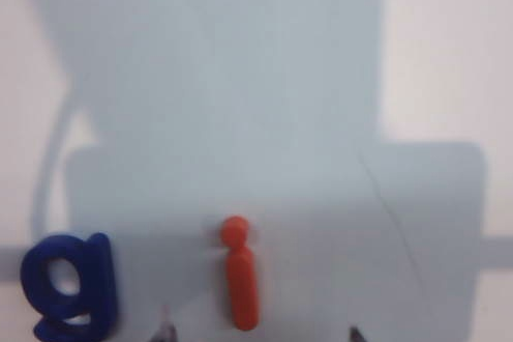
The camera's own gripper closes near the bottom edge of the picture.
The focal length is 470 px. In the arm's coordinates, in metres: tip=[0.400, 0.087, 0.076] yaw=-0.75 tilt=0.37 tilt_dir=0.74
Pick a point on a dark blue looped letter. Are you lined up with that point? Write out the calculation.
Dark blue looped letter: at (89, 256)
Spot straight below the gripper: (270, 258)
Offset right in the image ≈ -0.049 m
Offset up in the image ≈ 0.002 m
Image right, in the arm's axes = (cos(yaw), sin(yaw)) = (cos(-0.75), sin(-0.75)) = (0.732, -0.682)
Image up, in the arm's axes = (-sin(yaw), cos(yaw)) = (0.682, 0.732)
Move = offset right × image right + offset up × image up = -0.049 × (0.732, -0.682) + 0.002 × (0.682, 0.732) = (-0.035, 0.035) m
Goal = tip + move = (0.400, 0.087) + (-0.035, 0.035) = (0.365, 0.122) m
Length of the move = √((-0.035)² + 0.035²) = 0.049 m
Lined up (within 0.02 m)? 0.049 ≥ 0.02, so no
